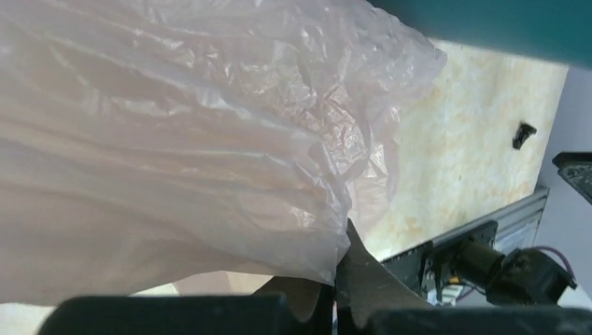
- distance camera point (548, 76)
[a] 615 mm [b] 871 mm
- [a]
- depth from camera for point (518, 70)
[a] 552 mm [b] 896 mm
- [a]
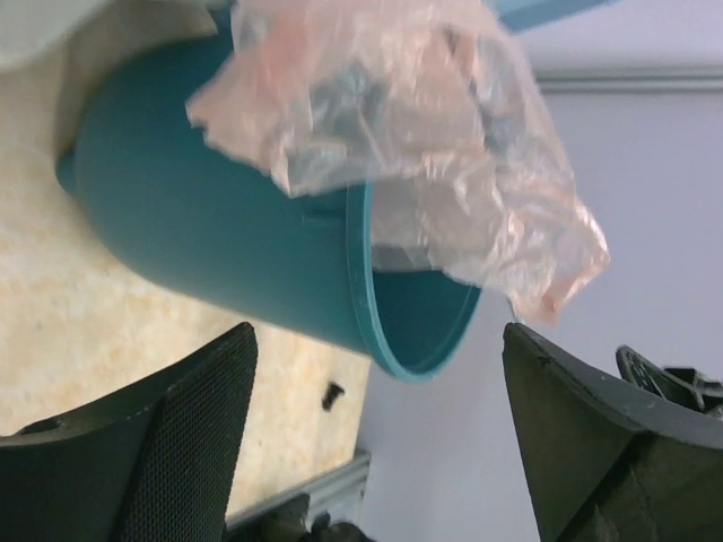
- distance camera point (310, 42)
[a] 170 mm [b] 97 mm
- [a]
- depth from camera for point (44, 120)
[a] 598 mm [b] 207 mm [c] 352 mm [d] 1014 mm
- [c]
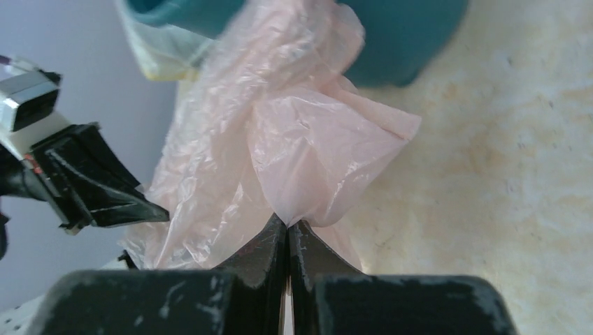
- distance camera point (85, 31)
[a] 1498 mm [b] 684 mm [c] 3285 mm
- [b]
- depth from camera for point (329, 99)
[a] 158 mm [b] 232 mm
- [a]
